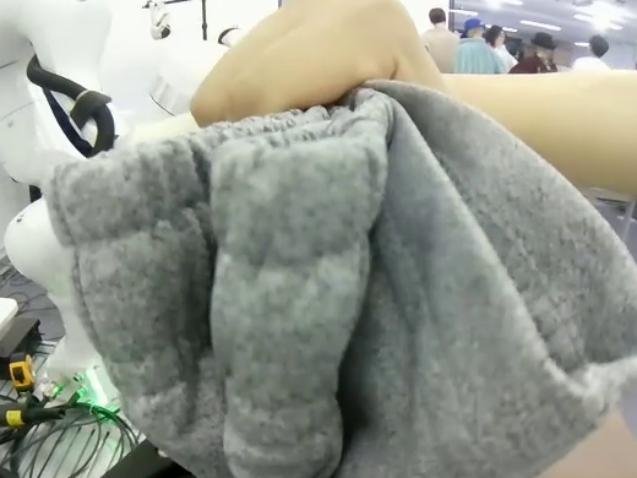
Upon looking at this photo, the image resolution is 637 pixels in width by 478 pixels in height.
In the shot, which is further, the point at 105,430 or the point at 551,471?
the point at 105,430

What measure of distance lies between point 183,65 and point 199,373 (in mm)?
359

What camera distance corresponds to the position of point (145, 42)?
2405 mm

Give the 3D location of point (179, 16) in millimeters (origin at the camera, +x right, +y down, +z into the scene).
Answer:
(-773, -1274, 2218)

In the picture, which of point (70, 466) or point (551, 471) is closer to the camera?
point (551, 471)

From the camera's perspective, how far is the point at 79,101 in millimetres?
382

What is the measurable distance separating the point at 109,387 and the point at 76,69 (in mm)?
549

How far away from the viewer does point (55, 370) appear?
685mm

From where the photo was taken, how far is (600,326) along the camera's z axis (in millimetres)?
50

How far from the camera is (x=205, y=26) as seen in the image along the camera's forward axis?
7.402 feet

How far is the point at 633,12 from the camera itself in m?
3.872

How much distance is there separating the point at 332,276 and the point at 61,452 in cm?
76.8

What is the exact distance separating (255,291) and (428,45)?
424.1cm

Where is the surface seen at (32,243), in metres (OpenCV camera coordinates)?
(-0.387, 0.001, 0.514)

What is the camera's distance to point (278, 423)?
5.8cm

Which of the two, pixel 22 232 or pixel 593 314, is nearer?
pixel 593 314

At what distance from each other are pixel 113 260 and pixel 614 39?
6501mm

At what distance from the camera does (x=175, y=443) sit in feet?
0.199

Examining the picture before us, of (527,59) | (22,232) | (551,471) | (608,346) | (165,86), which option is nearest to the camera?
(608,346)

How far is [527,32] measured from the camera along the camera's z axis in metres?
4.666

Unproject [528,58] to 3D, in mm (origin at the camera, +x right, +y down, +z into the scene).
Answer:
(1767, -1535, 3235)

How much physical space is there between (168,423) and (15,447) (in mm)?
787

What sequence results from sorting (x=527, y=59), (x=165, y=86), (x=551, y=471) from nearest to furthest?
(x=165, y=86), (x=551, y=471), (x=527, y=59)
